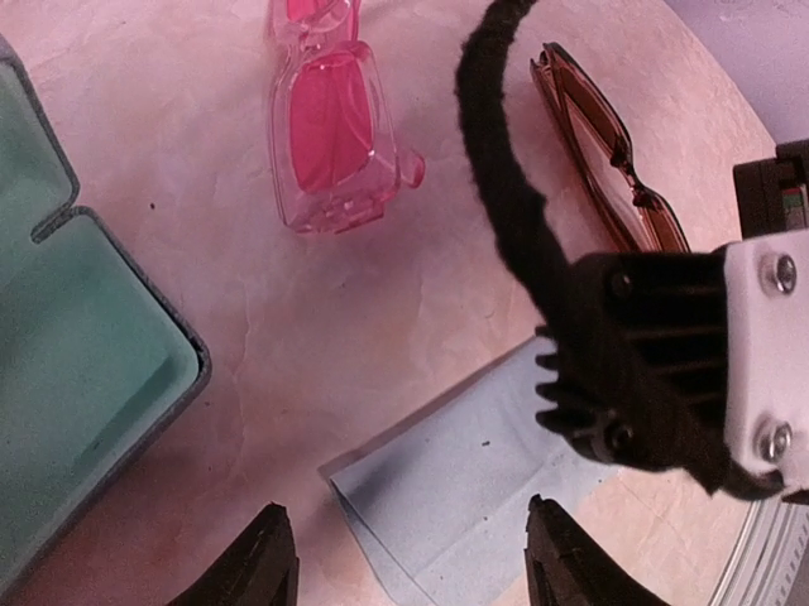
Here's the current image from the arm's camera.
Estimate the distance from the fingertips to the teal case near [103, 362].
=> 9.6 centimeters
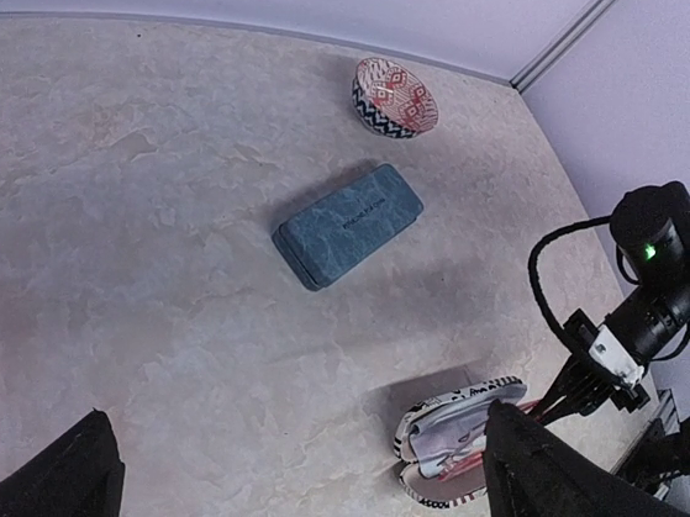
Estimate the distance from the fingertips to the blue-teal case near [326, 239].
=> 28.3 centimeters
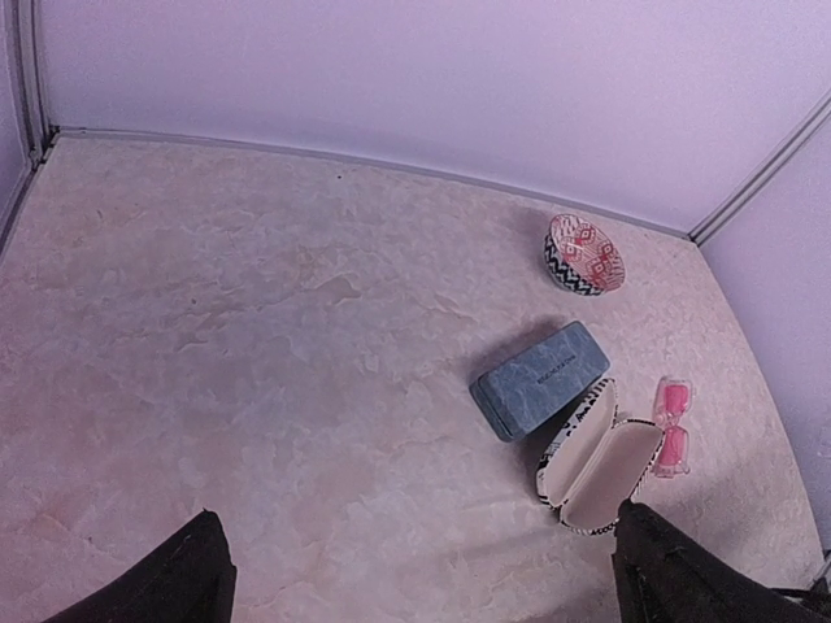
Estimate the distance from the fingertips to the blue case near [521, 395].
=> 31.8 centimeters
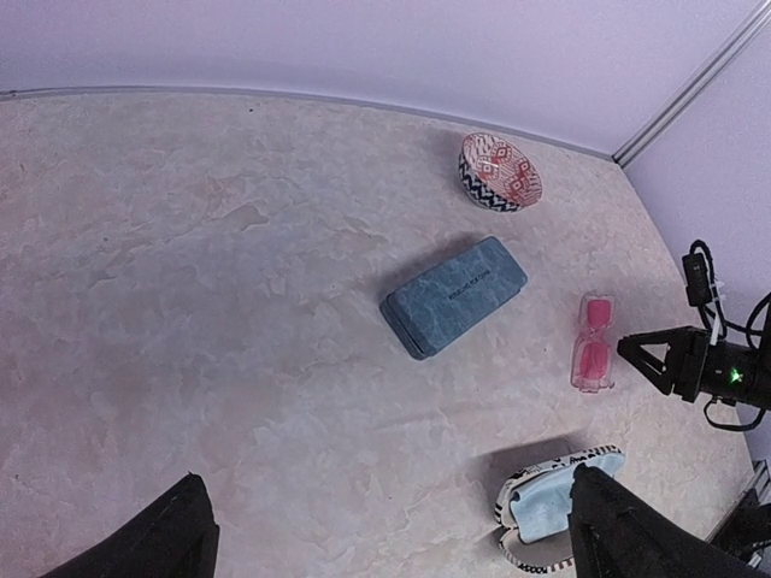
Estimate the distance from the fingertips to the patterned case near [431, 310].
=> 28.3 centimeters
